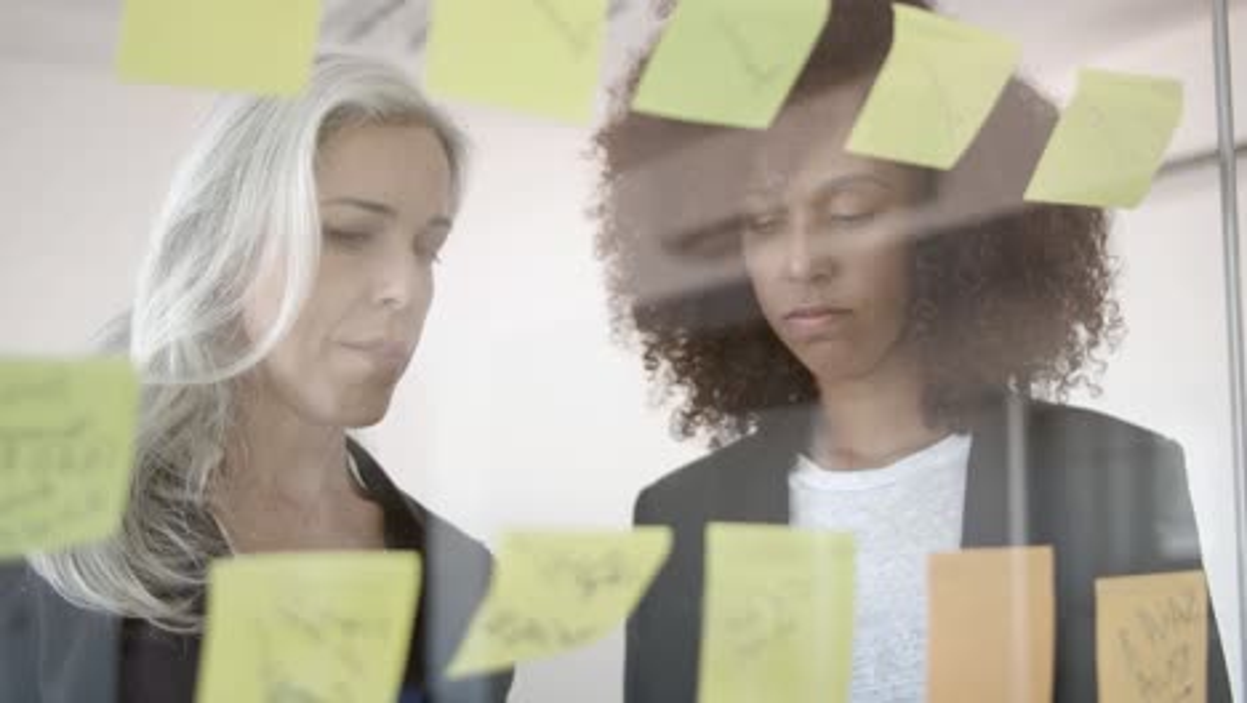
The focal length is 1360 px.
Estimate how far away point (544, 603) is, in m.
0.684
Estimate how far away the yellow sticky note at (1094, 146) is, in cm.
92.4
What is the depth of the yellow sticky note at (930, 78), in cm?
82.1
